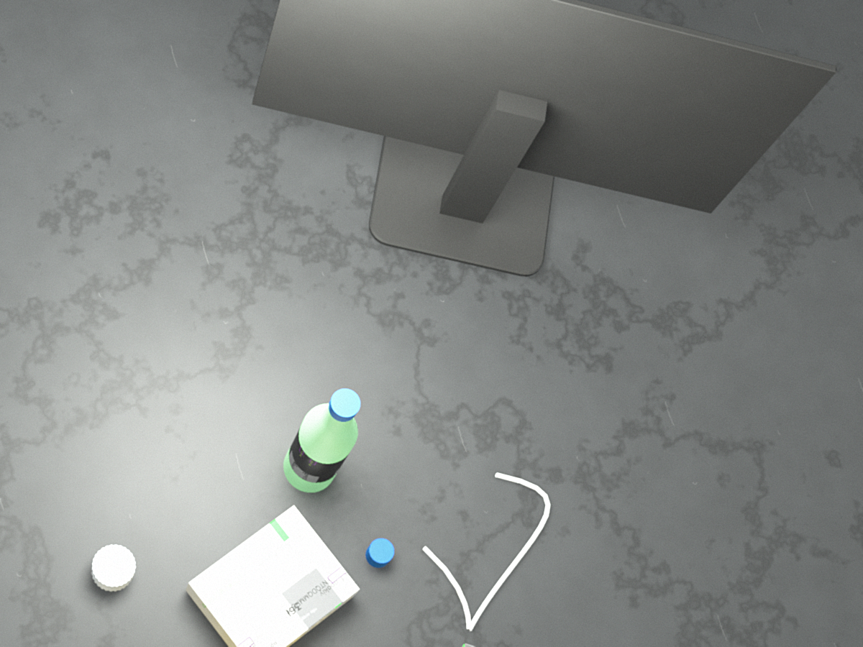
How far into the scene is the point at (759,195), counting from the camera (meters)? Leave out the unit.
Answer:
2.24
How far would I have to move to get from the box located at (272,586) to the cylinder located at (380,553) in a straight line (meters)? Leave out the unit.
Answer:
0.13
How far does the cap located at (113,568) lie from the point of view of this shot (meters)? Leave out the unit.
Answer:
1.86
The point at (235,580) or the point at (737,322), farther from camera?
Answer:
point at (737,322)
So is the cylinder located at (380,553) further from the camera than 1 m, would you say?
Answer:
Yes
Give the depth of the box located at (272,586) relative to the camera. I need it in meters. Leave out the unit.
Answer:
1.88
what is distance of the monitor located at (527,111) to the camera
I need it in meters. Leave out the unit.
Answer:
1.88
